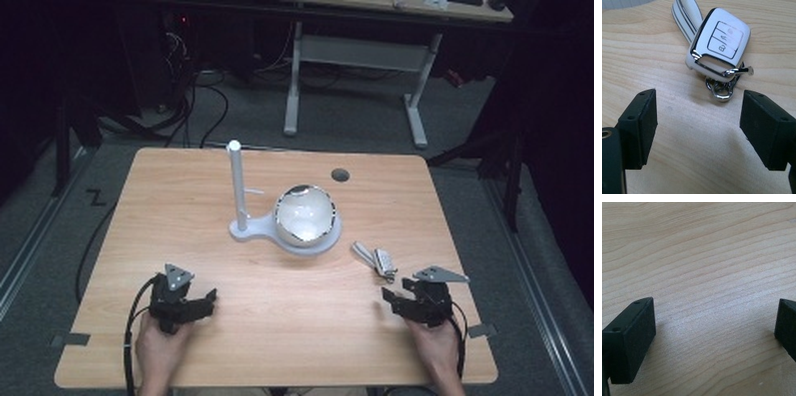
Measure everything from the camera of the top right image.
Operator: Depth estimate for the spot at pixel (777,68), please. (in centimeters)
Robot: around 14.9 centimeters
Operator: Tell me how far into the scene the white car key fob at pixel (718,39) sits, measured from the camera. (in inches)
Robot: around 4.9 inches
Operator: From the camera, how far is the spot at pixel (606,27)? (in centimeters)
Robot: around 17.8 centimeters
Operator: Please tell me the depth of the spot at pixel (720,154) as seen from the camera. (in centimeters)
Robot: around 11.6 centimeters
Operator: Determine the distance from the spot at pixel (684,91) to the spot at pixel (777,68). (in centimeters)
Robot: around 7.9 centimeters
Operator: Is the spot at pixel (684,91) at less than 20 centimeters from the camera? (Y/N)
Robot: Y
